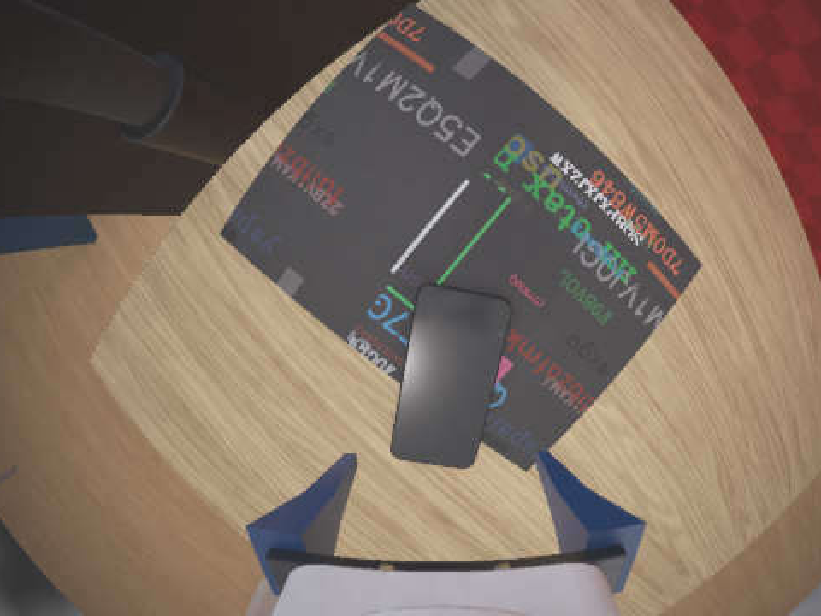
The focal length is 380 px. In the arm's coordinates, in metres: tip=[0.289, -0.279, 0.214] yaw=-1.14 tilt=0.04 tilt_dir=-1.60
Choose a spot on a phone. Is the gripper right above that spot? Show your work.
Phone: pixel (448, 375)
Going straight down, the gripper lands at: (442, 372)
Offset right in the picture ≈ 0.005 m
Offset up in the picture ≈ -0.003 m
Picture right, in the arm's axes = (cos(yaw), sin(yaw)) = (cos(-1.14), sin(-1.14)) = (0.418, -0.909)
Picture up, in the arm's axes = (-sin(yaw), cos(yaw)) = (0.909, 0.418)
Move = offset right × picture right + offset up × picture up = 0.005 × (0.418, -0.909) + (-0.003) × (0.909, 0.418) = (-0.001, -0.006) m
Goal = tip + move = (0.289, -0.279) + (-0.001, -0.006) = (0.288, -0.285) m
Distance to move = √((-0.001)² + (-0.006)²) = 0.006 m
Lined up (within 0.02 m)? 0.006 < 0.02, so yes
